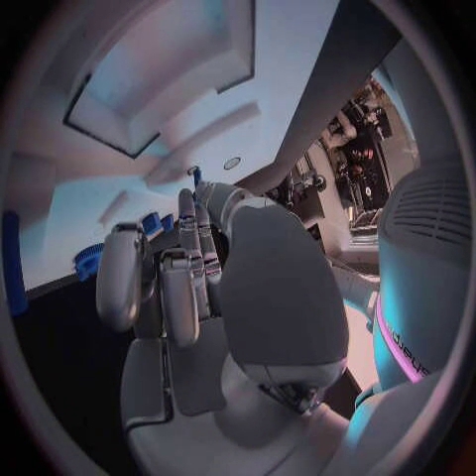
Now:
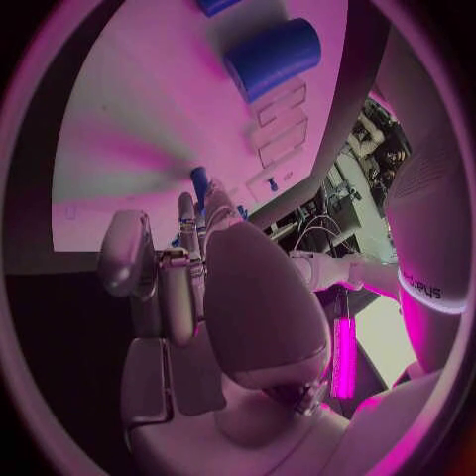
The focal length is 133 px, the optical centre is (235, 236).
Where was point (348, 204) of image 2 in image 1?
[314, 193]
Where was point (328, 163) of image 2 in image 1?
[301, 149]
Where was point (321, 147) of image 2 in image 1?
[296, 121]
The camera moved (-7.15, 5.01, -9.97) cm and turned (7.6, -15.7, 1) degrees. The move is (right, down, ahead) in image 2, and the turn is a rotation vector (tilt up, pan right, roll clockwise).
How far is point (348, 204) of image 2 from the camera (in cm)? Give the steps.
Same point in image 1: (314, 193)
Lens distortion: too large to triangulate
Estimated depth ~ 124.0 cm
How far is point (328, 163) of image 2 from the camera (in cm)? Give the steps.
Same point in image 1: (301, 149)
Lens distortion: too large to triangulate
Estimated depth ~ 32.0 cm
